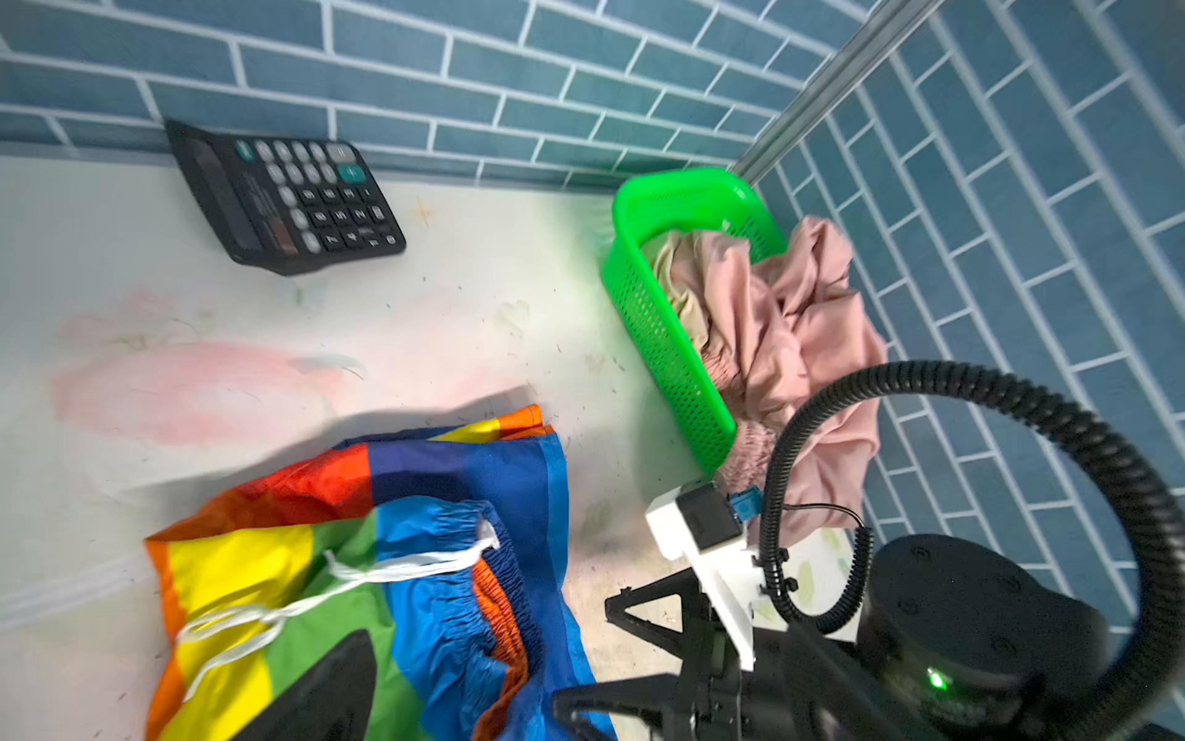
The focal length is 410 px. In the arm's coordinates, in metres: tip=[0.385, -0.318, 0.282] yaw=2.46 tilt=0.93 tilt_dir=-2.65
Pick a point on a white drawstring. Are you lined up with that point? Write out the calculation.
White drawstring: pixel (438, 562)
Going straight down, the gripper lands at: (425, 599)
Error right in the image ≈ 0.004 m
Error up in the image ≈ 0.020 m
Image right, in the arm's axes = (cos(yaw), sin(yaw)) = (cos(2.46), sin(2.46)) = (-0.777, 0.630)
Image up, in the arm's axes = (-sin(yaw), cos(yaw)) = (-0.630, -0.777)
Move = error right × image right + error up × image up = 0.004 × (-0.777, 0.630) + 0.020 × (-0.630, -0.777) = (-0.016, -0.013) m
Target = tip + move = (0.385, -0.318) + (-0.016, -0.013) = (0.369, -0.331) m
Length of the move = √((-0.016)² + (-0.013)²) = 0.021 m
Lined up (within 0.02 m)? 0.021 ≥ 0.02, so no
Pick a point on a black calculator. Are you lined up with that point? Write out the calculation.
Black calculator: pixel (290, 196)
Going straight down, the gripper lands at: (425, 599)
Error right in the image ≈ -0.133 m
Error up in the image ≈ 0.288 m
Image right, in the arm's axes = (cos(yaw), sin(yaw)) = (cos(2.46), sin(2.46)) = (-0.777, 0.630)
Image up, in the arm's axes = (-sin(yaw), cos(yaw)) = (-0.630, -0.777)
Move = error right × image right + error up × image up = -0.133 × (-0.777, 0.630) + 0.288 × (-0.630, -0.777) = (-0.078, -0.308) m
Target = tip + move = (0.385, -0.318) + (-0.078, -0.308) = (0.307, -0.626) m
Length of the move = √((-0.078)² + (-0.308)²) = 0.318 m
Lined up (within 0.02 m)? 0.318 ≥ 0.02, so no
